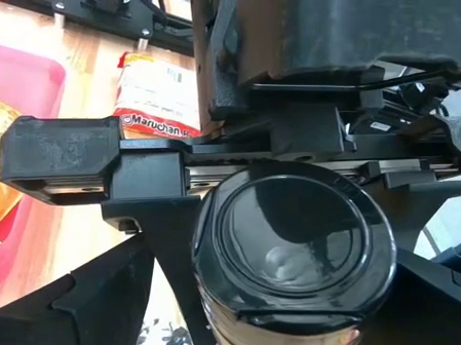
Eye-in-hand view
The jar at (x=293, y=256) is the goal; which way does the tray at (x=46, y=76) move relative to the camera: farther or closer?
closer
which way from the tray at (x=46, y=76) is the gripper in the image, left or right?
right
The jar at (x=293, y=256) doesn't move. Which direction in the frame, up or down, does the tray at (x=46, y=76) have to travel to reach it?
down
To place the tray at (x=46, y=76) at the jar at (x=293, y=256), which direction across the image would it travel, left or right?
right
